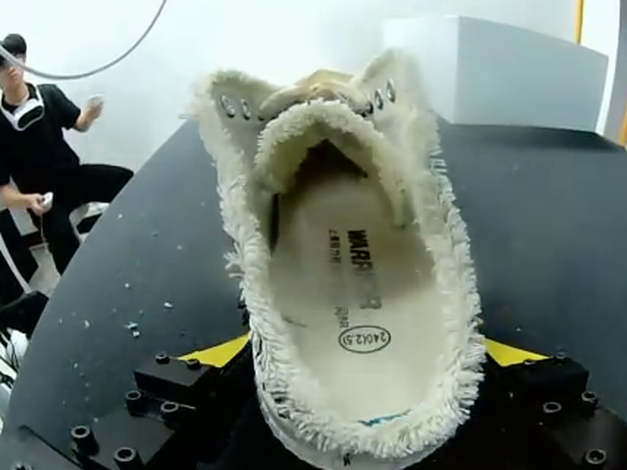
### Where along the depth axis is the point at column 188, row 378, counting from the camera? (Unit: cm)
Roughly 7.1 centimetres.

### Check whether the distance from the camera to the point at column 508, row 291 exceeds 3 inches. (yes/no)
yes

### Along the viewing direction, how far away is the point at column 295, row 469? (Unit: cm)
It's roughly 8.4 centimetres from the lens.

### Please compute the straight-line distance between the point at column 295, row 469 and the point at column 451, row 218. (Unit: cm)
The distance is about 9.9 centimetres.

